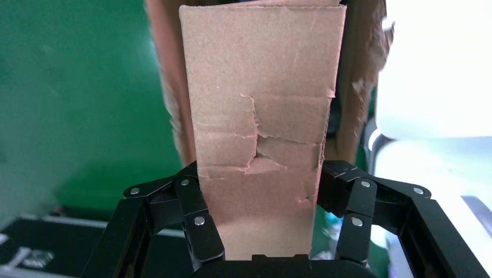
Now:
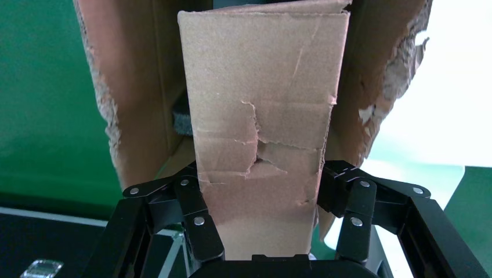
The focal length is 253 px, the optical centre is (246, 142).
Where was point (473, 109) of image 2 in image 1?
[484, 77]
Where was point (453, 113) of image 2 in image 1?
[464, 83]
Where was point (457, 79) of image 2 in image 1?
[460, 51]
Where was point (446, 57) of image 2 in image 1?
[444, 34]
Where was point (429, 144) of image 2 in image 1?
[447, 116]
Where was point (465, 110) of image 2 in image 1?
[476, 78]
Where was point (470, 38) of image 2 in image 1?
[463, 13]
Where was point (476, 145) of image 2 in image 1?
out of view
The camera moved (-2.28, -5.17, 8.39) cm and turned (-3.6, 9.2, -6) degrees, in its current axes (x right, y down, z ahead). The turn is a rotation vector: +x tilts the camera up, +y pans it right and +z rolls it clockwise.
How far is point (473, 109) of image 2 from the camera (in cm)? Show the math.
Match in image 1: (484, 77)
Lens distortion: small
With the camera's turn undone = (484, 77) rotated by (3.6, -9.2, 6) degrees = (425, 90)
Parallax in x = 425 - 473 = -48 px
Pixels from centre = 425 - 246 = 179 px
Depth = (focal length × move right - pixels from centre × move ahead) / parallax = (253 × (-2.28) - 179 × 8.39) / (-48) = (-576.84 - 1501.81) / (-48) = -2078.65 / (-48) = 43.3 cm
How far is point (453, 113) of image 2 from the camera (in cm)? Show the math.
Match in image 1: (464, 83)
Lens distortion: small
With the camera's turn undone = (464, 83) rotated by (3.6, -9.2, 6) degrees = (409, 93)
Parallax in x = 409 - 453 = -44 px
Pixels from centre = 409 - 246 = 163 px
Depth = (focal length × move right - pixels from centre × move ahead) / parallax = (253 × (-2.28) - 163 × 8.39) / (-44) = (-576.84 - 1367.57) / (-44) = -1944.41 / (-44) = 44.2 cm
